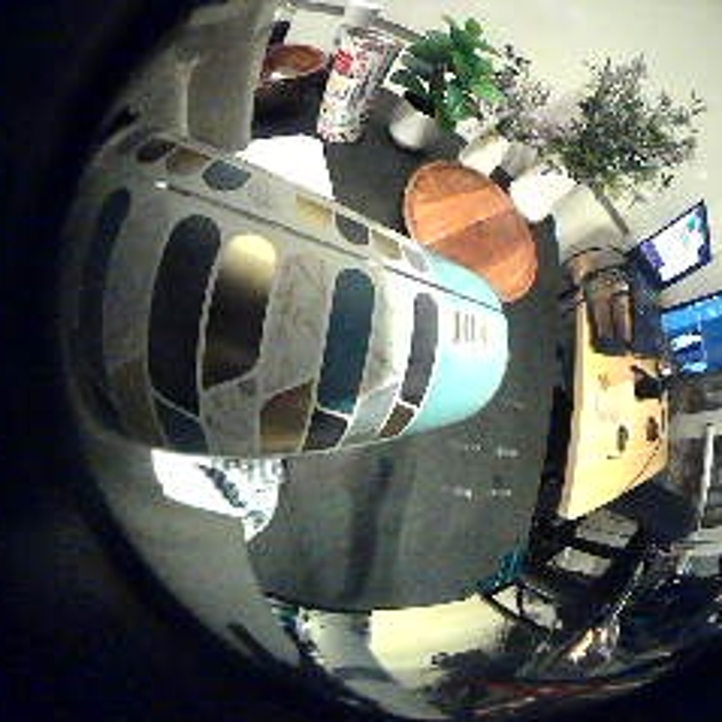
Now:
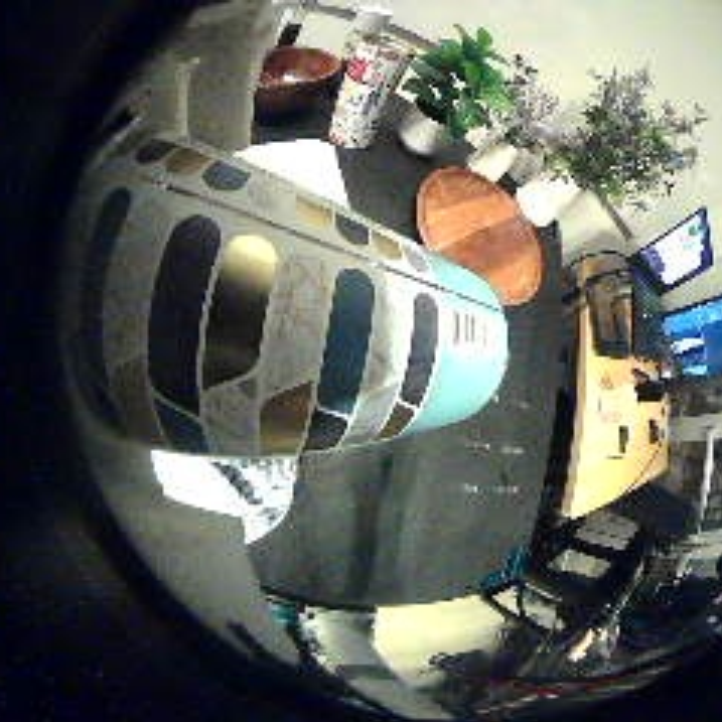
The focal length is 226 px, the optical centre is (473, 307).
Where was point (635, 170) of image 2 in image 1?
[632, 162]
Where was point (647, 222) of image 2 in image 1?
[645, 216]
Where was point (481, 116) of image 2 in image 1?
[472, 107]
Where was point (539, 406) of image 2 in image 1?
[536, 405]
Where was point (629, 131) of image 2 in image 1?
[625, 122]
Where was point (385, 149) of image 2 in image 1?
[373, 143]
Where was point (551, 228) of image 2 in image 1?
[546, 222]
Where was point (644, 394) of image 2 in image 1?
[643, 391]
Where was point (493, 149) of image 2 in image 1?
[485, 142]
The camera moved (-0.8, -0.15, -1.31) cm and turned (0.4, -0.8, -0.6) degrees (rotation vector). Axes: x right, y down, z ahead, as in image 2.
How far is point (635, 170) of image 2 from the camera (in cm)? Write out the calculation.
Same point in image 1: (632, 162)
Lens distortion: too large to triangulate
Depth by eye ≈ 28.9 cm
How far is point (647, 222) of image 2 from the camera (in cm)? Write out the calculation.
Same point in image 1: (645, 216)
Lens distortion: too large to triangulate
Depth by eye ≈ 57.6 cm
